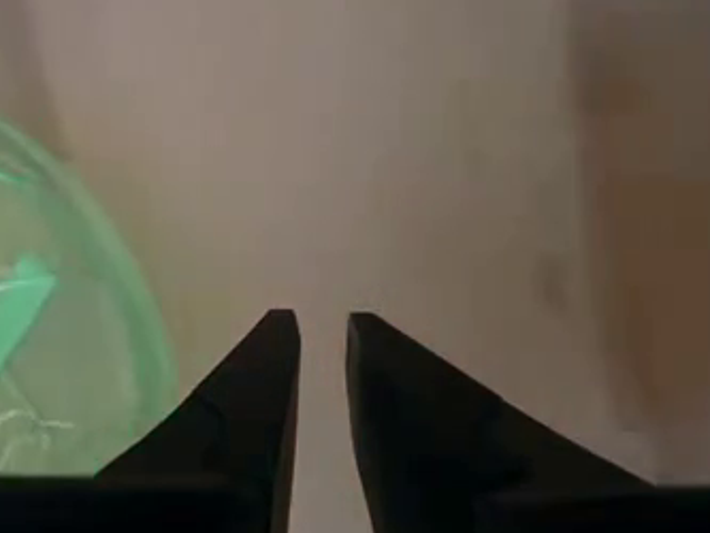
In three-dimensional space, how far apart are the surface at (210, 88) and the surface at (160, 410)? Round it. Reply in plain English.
I'd say 8 centimeters.
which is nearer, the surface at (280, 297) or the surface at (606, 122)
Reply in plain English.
Should be the surface at (606, 122).
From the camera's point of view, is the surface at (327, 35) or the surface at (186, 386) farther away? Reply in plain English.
The surface at (186, 386) is further.
